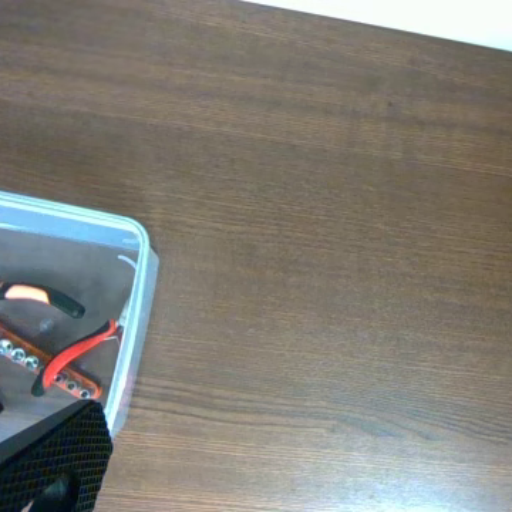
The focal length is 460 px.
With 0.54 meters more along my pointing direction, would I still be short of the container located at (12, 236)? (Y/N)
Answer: N.
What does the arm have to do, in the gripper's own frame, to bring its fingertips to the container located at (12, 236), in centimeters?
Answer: 28.4 left, then 8.7 down, then 31.1 forward
